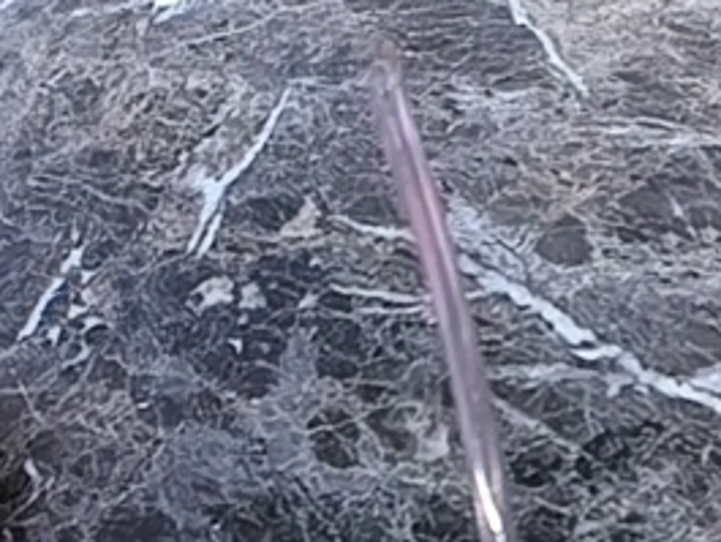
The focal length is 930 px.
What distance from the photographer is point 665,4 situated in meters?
0.296

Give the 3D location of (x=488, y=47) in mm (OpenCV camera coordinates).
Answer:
(42, -76, 311)

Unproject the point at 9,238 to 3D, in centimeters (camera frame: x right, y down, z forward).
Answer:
(-13.7, -1.6, 35.0)

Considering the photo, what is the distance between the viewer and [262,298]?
0.288 m

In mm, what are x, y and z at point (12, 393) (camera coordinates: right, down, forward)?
(-122, 39, 309)

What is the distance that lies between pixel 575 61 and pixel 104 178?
175 mm

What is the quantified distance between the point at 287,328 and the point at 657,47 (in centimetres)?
14.7

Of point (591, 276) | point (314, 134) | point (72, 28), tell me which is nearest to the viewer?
point (591, 276)

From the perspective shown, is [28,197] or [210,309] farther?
[28,197]

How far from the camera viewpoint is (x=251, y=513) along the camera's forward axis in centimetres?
25.2

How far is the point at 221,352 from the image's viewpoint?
0.284 m

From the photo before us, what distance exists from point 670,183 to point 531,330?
0.061m

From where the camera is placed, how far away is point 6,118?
392mm

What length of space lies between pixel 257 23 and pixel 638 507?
0.239 metres

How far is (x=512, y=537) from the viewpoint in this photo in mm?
221

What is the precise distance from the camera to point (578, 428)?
0.231 m

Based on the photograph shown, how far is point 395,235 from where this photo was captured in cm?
28.2

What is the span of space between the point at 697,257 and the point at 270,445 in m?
0.130

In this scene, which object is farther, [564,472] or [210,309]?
[210,309]

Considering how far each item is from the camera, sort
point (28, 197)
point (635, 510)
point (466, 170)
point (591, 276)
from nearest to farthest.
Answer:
point (635, 510)
point (591, 276)
point (466, 170)
point (28, 197)

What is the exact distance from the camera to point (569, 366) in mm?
241

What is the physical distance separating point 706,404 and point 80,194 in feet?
0.782

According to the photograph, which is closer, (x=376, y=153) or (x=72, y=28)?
(x=376, y=153)
